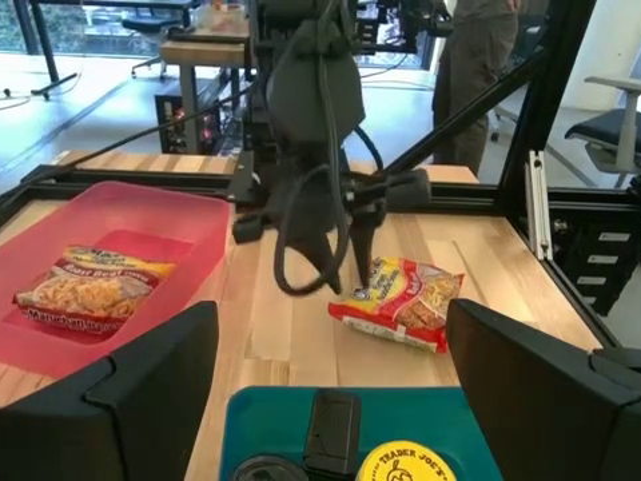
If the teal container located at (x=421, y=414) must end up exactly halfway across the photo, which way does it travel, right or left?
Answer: left
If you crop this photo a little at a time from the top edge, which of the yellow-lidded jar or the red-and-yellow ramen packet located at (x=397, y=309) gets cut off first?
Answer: the red-and-yellow ramen packet
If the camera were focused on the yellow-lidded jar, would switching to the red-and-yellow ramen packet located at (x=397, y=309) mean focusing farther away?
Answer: yes
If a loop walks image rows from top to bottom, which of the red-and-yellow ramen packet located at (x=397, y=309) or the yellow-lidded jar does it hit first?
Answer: the red-and-yellow ramen packet
